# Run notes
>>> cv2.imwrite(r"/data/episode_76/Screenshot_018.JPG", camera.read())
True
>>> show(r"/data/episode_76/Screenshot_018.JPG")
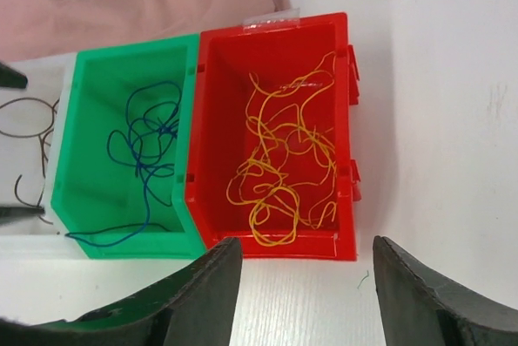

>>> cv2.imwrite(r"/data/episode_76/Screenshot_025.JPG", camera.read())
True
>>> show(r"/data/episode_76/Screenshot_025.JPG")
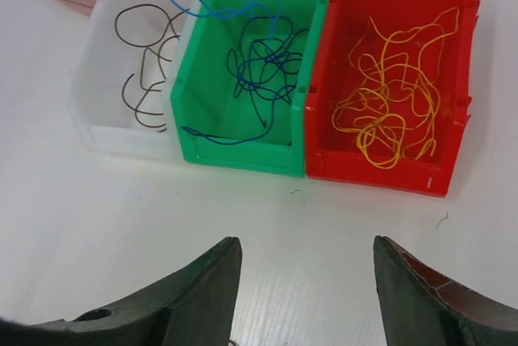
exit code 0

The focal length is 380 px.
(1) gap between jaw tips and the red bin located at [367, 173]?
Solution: I'd put it at 7.0 inches.
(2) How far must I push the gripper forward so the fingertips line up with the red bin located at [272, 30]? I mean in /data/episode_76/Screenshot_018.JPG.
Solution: Approx. 7.9 inches.
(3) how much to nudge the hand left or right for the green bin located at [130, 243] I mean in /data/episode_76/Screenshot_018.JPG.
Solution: About 5.9 inches to the left, I think.
